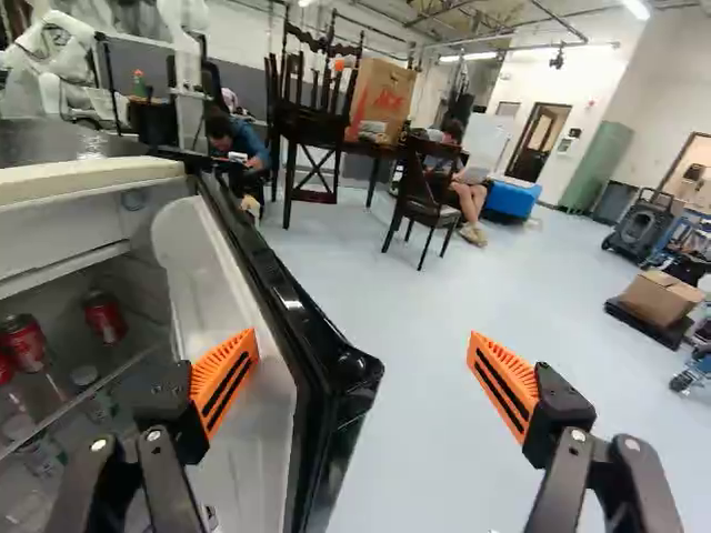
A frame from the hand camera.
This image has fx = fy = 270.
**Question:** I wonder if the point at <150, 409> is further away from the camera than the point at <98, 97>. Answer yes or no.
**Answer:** No

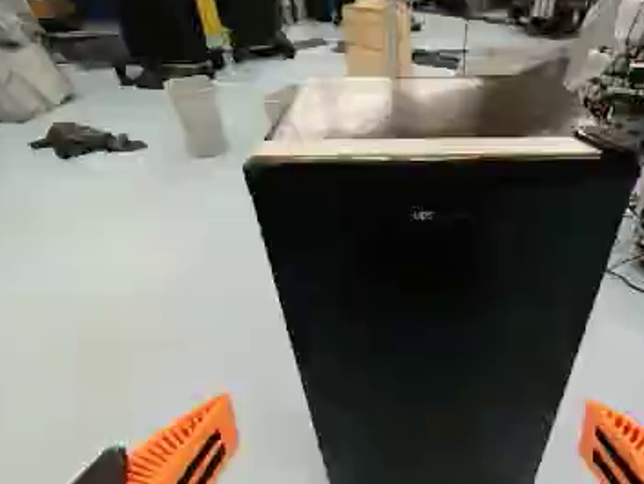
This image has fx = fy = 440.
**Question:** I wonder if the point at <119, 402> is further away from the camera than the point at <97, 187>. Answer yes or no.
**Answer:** No

